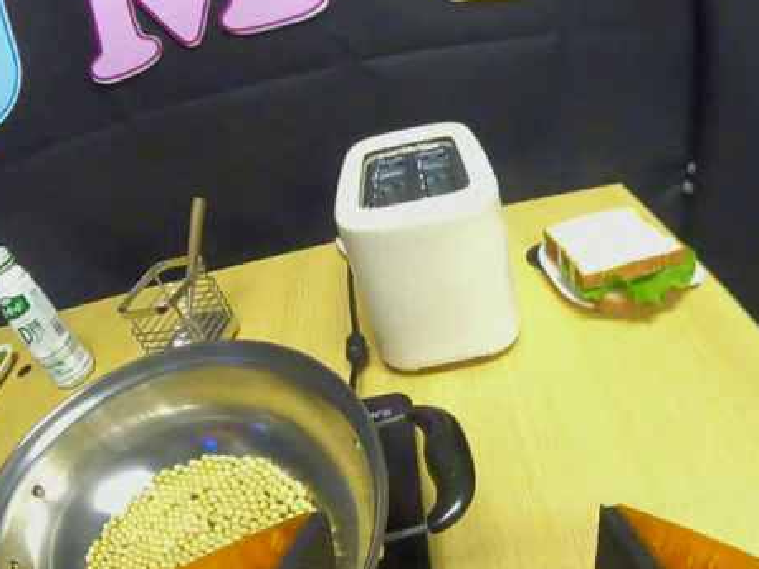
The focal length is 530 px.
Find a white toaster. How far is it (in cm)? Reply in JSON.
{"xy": [422, 230], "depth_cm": 37.5}
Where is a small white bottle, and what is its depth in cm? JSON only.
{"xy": [53, 346], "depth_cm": 49.4}
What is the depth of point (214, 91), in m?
0.667
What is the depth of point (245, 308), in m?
0.601
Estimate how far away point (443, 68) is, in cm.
73.1
